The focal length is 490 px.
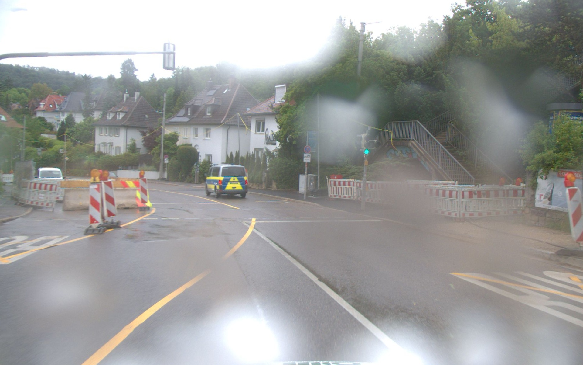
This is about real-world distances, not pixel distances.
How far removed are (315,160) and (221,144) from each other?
23.4 meters

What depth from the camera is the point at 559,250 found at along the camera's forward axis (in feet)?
32.5

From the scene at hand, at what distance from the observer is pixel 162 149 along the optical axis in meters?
57.3

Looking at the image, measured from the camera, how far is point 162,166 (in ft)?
188

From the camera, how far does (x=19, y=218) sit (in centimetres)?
1649

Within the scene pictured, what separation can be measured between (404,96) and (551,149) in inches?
601

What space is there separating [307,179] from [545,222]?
18511 millimetres

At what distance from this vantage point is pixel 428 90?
29151mm

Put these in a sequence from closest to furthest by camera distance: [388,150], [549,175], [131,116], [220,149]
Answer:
[549,175]
[388,150]
[220,149]
[131,116]

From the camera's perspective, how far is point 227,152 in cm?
5366

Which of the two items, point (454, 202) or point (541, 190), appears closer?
point (541, 190)

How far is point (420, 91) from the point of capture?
96.1 ft

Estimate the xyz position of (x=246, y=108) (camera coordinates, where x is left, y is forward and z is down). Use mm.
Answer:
(5796, 56604, -7782)

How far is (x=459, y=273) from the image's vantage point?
816 centimetres

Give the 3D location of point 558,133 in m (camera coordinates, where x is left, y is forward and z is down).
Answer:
(-7.91, 14.78, -1.30)

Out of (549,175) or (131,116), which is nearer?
(549,175)

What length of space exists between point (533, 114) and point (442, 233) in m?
18.6

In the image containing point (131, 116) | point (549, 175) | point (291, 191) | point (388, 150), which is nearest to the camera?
point (549, 175)

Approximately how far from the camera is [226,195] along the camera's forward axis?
2902cm

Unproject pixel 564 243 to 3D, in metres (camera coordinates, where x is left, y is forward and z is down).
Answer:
(-6.06, 11.06, 1.36)

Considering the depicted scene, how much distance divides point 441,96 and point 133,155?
54.7 metres

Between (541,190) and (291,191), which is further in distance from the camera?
(291,191)

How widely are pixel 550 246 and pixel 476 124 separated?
523 inches
